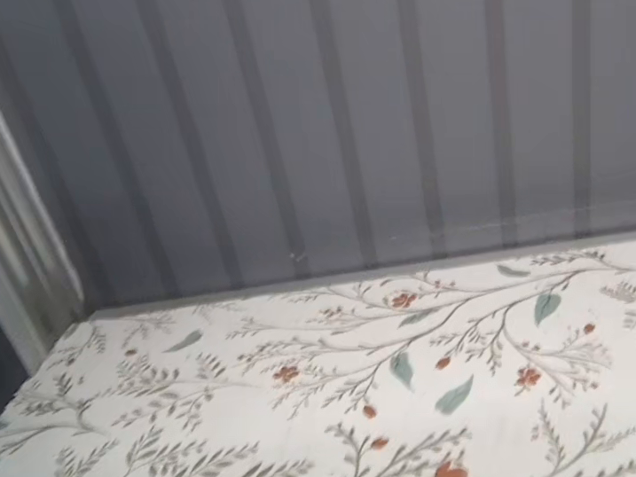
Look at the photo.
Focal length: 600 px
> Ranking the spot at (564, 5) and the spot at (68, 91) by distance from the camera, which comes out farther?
the spot at (68, 91)
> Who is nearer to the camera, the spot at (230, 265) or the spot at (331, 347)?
the spot at (331, 347)
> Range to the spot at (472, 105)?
around 0.417 metres
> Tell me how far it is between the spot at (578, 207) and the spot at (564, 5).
around 0.140 metres
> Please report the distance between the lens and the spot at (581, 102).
around 0.405 metres
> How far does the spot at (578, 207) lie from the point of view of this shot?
around 0.439 metres
